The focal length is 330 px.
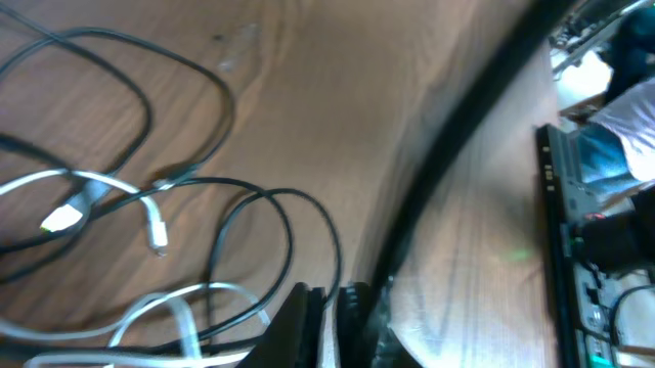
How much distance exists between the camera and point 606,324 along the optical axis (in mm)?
355

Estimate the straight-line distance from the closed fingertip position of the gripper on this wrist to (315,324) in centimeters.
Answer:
1.5

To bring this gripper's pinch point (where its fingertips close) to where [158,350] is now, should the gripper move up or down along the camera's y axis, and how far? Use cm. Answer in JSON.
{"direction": "down", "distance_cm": 7.2}

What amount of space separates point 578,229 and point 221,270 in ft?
1.350

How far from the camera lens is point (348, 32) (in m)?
0.429

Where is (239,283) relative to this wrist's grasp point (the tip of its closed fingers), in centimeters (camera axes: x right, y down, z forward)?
(-6.6, 4.0, 15.0)

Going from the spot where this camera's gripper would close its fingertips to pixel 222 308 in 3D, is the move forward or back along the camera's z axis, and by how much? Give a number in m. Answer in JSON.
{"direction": "forward", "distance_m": 0.139}

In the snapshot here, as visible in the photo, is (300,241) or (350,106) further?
(350,106)

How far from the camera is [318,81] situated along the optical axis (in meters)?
0.369

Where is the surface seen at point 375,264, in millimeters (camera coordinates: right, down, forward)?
(40, 72, 300)

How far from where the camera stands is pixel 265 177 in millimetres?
292

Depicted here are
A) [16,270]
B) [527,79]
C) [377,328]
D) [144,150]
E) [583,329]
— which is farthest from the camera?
[527,79]

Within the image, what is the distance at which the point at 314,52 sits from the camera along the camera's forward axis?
0.386 meters

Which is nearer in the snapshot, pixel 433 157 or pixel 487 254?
pixel 487 254

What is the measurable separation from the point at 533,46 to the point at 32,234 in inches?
31.90

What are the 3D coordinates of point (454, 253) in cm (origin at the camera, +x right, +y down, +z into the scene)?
(12.9, 7.1, 34.4)

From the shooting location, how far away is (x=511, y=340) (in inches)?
12.86

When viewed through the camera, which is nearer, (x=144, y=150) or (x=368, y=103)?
(x=144, y=150)

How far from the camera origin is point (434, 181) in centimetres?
37.7

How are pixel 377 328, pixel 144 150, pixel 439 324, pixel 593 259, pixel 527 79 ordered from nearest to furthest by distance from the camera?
1. pixel 377 328
2. pixel 144 150
3. pixel 439 324
4. pixel 593 259
5. pixel 527 79

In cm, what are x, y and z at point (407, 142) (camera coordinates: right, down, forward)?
(9.0, -4.8, 38.7)

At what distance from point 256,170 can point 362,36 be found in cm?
25.9

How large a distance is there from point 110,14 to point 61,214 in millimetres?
192

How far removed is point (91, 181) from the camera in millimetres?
233

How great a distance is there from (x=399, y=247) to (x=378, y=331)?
261 mm

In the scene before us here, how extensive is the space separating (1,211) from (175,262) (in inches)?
4.24

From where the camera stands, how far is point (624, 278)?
15.46 inches
